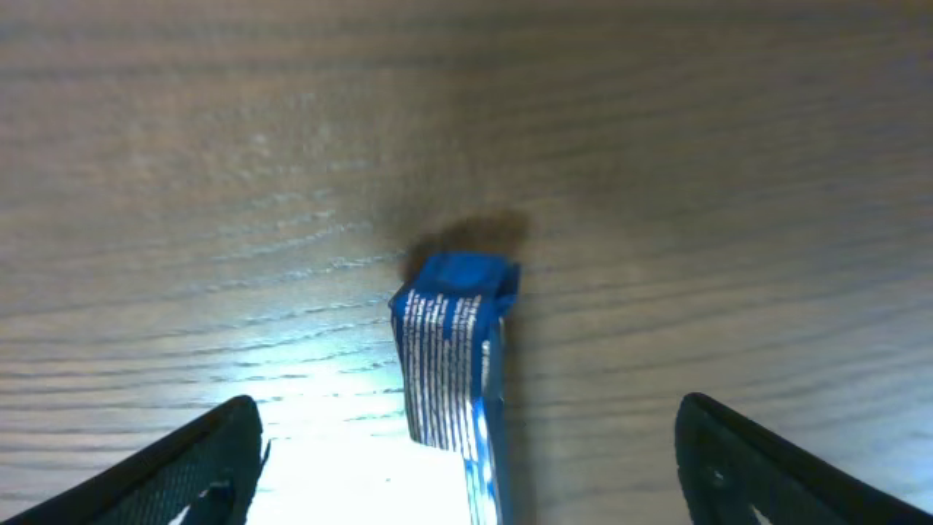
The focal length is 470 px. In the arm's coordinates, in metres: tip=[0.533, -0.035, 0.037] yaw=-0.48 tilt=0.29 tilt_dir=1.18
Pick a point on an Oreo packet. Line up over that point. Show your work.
Oreo packet: at (452, 305)
Where the gripper would land: (463, 399)
Error right in the picture: about -0.003 m
Error up in the picture: about 0.021 m
Picture right, in the arm's axes = (cos(yaw), sin(yaw)) = (cos(-0.48), sin(-0.48)) = (0.887, -0.462)
Picture up, in the arm's axes = (-sin(yaw), cos(yaw)) = (0.462, 0.887)
Move = error right * picture right + error up * picture up = -0.003 * (0.887, -0.462) + 0.021 * (0.462, 0.887) = (0.007, 0.020) m
Goal = tip + move = (0.533, -0.035) + (0.007, 0.020) = (0.540, -0.015) m
Length of the move = sqrt(0.007^2 + 0.020^2) = 0.021 m
Lined up before the move (within 0.02 m)? 0.021 >= 0.02, so no
